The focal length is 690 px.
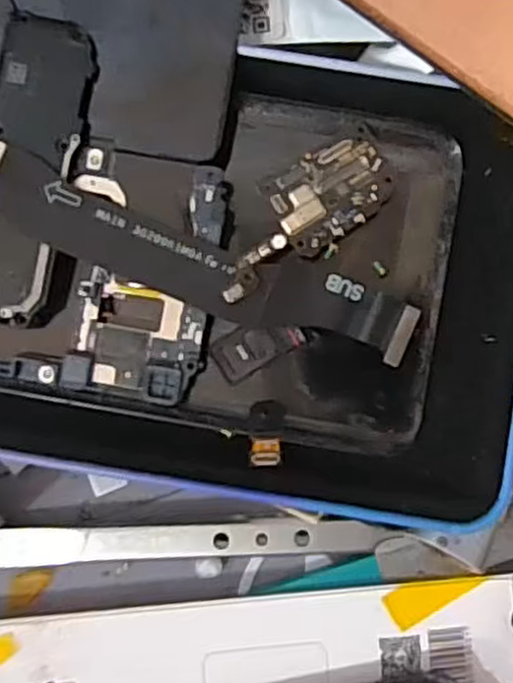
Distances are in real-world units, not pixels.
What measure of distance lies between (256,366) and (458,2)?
9.1 cm

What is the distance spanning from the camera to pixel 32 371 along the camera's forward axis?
6.30 inches

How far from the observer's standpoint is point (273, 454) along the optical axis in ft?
0.498

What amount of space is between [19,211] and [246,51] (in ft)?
0.198

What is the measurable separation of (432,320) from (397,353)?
0.036ft

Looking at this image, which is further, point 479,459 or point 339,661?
point 339,661

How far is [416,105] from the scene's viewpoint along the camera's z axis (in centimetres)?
15.2

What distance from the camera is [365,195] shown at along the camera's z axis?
15.0 centimetres

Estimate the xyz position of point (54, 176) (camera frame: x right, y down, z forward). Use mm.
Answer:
(-42, -36, 155)

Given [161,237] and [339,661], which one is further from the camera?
[339,661]

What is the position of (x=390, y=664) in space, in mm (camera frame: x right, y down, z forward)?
(34, 80, 175)

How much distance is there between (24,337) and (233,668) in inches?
3.76

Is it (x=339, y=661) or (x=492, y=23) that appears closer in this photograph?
(x=492, y=23)

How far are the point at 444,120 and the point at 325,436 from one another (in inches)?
2.99

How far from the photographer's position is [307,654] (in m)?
0.177

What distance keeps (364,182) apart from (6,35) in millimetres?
84

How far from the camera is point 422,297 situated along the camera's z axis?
0.494 ft

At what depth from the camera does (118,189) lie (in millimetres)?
157

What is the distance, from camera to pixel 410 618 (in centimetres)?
17.5

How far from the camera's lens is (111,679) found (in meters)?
0.180

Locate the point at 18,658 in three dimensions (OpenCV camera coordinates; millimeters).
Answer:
(-55, 75, 181)
